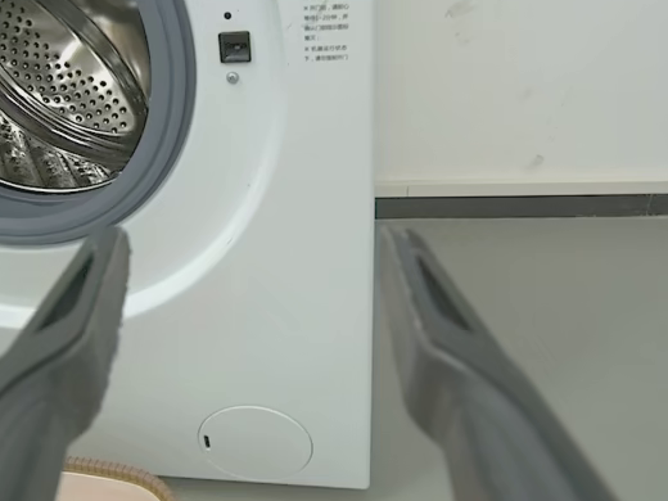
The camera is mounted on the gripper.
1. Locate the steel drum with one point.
(27, 52)
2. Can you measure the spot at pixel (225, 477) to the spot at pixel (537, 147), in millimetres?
747 mm
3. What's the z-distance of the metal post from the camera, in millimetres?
I don't see the metal post anywhere in the frame.
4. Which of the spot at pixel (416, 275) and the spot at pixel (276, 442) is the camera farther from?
the spot at pixel (276, 442)
